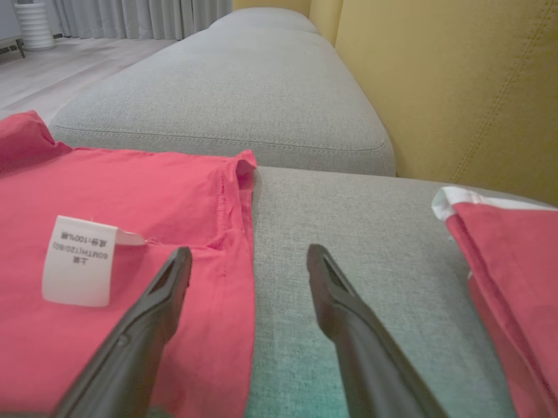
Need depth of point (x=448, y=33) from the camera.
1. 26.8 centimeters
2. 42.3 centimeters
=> 2
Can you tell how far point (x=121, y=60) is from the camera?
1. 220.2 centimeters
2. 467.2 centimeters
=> 1
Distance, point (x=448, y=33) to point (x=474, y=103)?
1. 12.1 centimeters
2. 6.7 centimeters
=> 1
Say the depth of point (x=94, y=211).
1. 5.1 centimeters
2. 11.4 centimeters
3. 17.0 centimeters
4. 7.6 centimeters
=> 3
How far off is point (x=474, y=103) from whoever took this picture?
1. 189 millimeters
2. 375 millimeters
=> 2
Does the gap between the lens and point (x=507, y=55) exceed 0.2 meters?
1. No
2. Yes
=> 2
